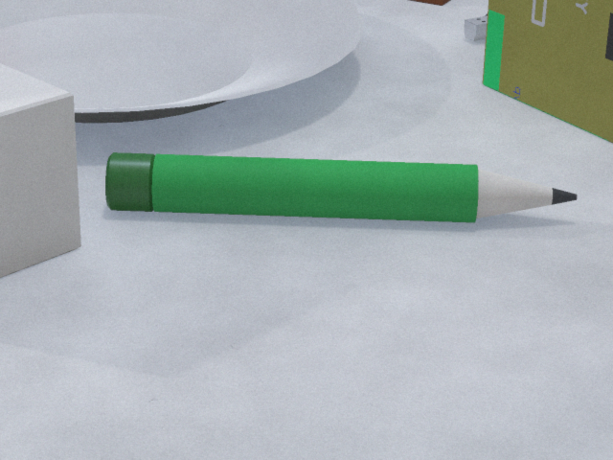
* **additional distance the spot at (16, 60) beyond the marker @ (317, 188):** 12 cm
* **depth to the spot at (305, 276):** 42 cm
* **greater camera distance (the spot at (569, 34), the spot at (218, 263)):** the spot at (569, 34)
* **distance from camera to the spot at (195, 209):** 45 cm
* **the spot at (309, 149) distance from viewpoint:** 50 cm
* **estimated depth of the spot at (147, 184):** 44 cm
* **the marker @ (317, 188) to the spot at (195, 209) dist:** 4 cm
